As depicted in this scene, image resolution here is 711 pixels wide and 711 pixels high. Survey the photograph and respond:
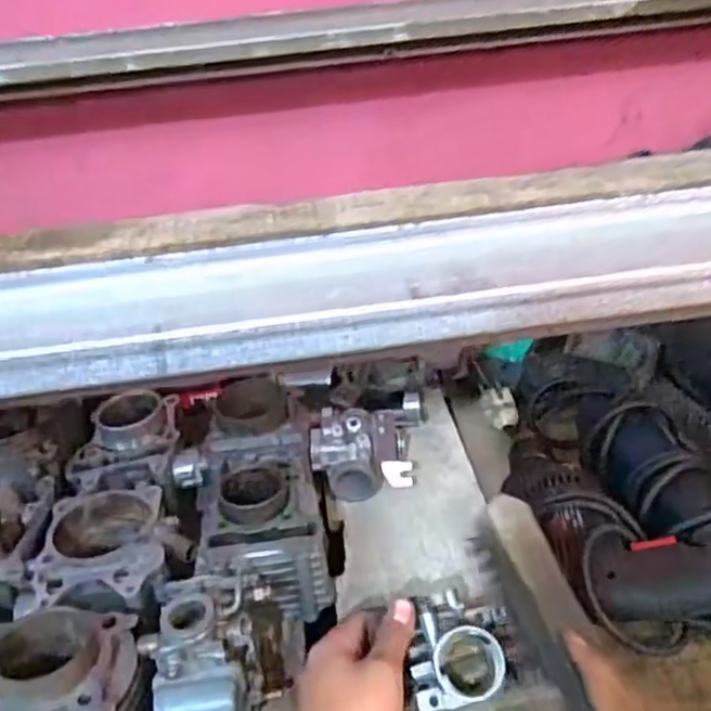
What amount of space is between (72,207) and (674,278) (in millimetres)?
726

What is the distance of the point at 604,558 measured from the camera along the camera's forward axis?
519mm

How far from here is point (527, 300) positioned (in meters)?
0.248

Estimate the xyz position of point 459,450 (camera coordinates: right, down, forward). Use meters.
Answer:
(0.105, 0.097, 0.737)

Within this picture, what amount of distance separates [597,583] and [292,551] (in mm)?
227

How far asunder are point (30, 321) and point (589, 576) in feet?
1.355

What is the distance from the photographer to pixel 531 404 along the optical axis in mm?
770

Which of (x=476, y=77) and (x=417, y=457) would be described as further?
(x=476, y=77)

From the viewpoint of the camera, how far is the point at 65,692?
1.518 ft

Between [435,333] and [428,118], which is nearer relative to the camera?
[435,333]

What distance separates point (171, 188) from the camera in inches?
34.16

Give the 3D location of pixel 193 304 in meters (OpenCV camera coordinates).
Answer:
(-0.054, -0.017, 0.243)

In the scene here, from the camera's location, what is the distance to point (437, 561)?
0.611m

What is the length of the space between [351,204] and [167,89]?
0.592 m

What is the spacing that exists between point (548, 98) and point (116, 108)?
499 millimetres

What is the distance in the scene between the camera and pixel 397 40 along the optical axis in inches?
27.00

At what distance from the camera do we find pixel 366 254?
0.250 meters

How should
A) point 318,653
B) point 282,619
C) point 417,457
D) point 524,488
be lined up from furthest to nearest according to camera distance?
point 417,457 > point 524,488 > point 282,619 > point 318,653

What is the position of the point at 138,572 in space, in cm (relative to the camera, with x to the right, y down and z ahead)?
(-16.7, 16.7, 55.6)

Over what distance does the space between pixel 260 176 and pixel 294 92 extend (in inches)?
4.44

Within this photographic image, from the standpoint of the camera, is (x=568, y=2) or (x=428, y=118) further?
(x=428, y=118)

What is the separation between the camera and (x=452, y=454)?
732 millimetres

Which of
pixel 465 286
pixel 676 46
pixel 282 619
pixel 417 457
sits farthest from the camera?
pixel 676 46
